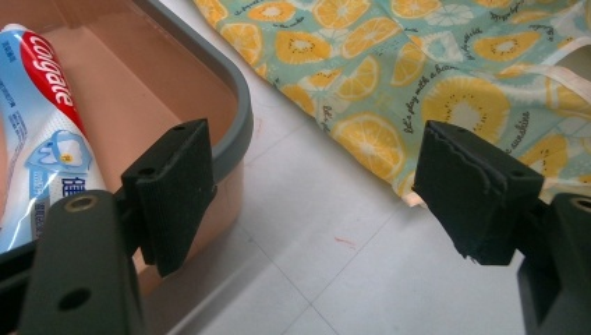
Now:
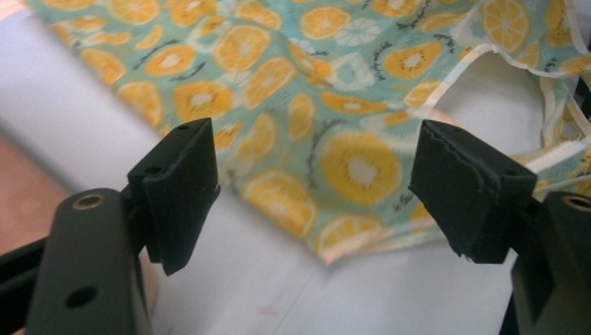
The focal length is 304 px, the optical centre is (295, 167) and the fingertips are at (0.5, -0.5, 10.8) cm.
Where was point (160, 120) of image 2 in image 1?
[259, 59]
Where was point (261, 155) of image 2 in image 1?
[359, 96]
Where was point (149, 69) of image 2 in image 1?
[252, 15]
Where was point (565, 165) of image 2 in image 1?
out of view
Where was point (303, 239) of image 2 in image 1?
[389, 180]
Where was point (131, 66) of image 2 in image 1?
[234, 11]
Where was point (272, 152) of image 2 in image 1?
[371, 95]
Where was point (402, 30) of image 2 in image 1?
[494, 20]
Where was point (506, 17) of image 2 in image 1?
out of view
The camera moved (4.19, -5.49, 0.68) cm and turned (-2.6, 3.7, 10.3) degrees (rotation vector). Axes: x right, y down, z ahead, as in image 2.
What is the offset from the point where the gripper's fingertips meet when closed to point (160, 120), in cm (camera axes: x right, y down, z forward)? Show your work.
Same point in image 1: (259, 59)
Lens distortion: small
Without the rotation = (259, 59) rotated by (2.6, -3.7, -10.3) degrees = (218, 52)
Shift in y = 52 - 120 = -68 px
Pixels from centre = 52 - 167 = -115 px
Depth = (focal length × move down - pixels from centre × move ahead) / shift = (304 × (-5.49) - (-115) × 0.68) / (-68) = (-1668.96 - (-78.2)) / (-68) = -1590.76 / (-68) = 23.4 cm
Right of the camera = (x - centre x) × depth / focal length = (160 - 295) × 23.4 / 304 = -10.4 cm
Down from the camera = (y - centre y) × depth / focal length = (120 - 167) × 23.4 / 304 = -3.6 cm
From the fingertips = (right, down, depth) - fingertips = (-10.4, -3.6, 23.4) - (0.5, -0.5, 10.8) = (-10.9, -3.1, 12.6) cm
Would the fingertips close on that exact spot? no
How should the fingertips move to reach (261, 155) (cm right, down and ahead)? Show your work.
Same point in image 1: (359, 96)
Lens distortion: small
Without the rotation = (359, 96) rotated by (2.6, -3.7, -10.3) degrees = (325, 74)
Shift in y = 74 - 155 = -81 px
Pixels from centre = 74 - 167 = -93 px
Depth = (focal length × move down - pixels from centre × move ahead) / shift = (304 × (-5.49) - (-93) × 0.68) / (-81) = (-1668.96 - (-63.24)) / (-81) = -1605.72 / (-81) = 19.8 cm
Right of the camera = (x - centre x) × depth / focal length = (261 - 295) × 19.8 / 304 = -2.2 cm
Down from the camera = (y - centre y) × depth / focal length = (155 - 167) × 19.8 / 304 = -0.8 cm
From the fingertips = (right, down, depth) - fingertips = (-2.2, -0.8, 19.8) - (0.5, -0.5, 10.8) = (-2.7, -0.3, 9.0) cm
Would the fingertips close on that exact spot? no
